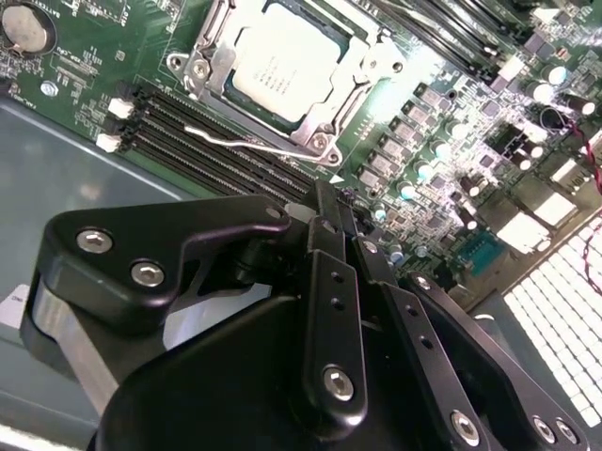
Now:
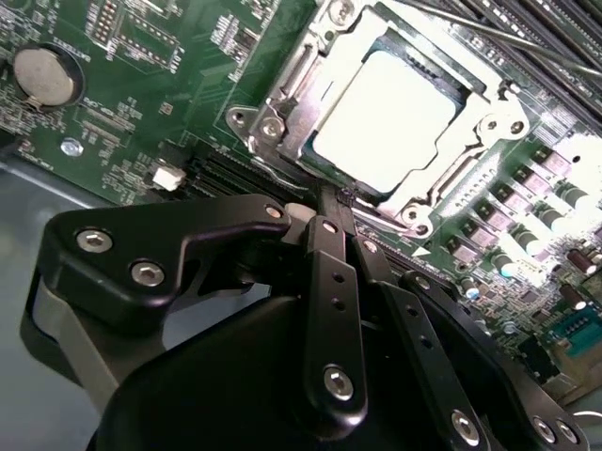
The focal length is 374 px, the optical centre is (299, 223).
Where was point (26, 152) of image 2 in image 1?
[15, 93]
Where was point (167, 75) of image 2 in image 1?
[119, 28]
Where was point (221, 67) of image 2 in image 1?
[159, 20]
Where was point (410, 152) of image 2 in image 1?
[310, 87]
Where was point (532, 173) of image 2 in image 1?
[413, 105]
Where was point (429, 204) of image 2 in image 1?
[334, 133]
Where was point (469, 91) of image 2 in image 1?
[351, 36]
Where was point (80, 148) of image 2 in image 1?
[56, 90]
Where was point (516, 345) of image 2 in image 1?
[432, 269]
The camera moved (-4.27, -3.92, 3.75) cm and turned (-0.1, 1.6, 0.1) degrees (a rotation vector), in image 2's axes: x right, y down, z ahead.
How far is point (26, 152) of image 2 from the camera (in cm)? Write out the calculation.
In image 1: (15, 93)
Lens distortion: small
With the camera's turn undone = (15, 93) rotated by (0.1, -1.6, -0.1) degrees = (-2, 90)
Parallax in y = 90 − 152 = -62 px
Pixels from centre = 90 − 223 = -133 px
Depth = (focal length × move down − pixels from centre × move ahead) / parallax = (374 × (-3.92) − (-133) × 3.75) / (-62) = (-1466.08 − (-498.75)) / (-62) = -967.33 / (-62) = 15.6 cm
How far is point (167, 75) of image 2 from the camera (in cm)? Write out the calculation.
In image 1: (119, 28)
Lens distortion: small
With the camera's turn undone = (119, 28) rotated by (0.1, -1.6, -0.1) degrees = (105, 25)
Parallax in x = 105 − 167 = -62 px
Pixels from centre = 105 − 299 = -194 px
Depth = (focal length × move right − pixels from centre × move ahead) / parallax = (374 × (-4.27) − (-194) × 3.75) / (-62) = (-1596.98 − (-727.5)) / (-62) = -869.48 / (-62) = 14.0 cm
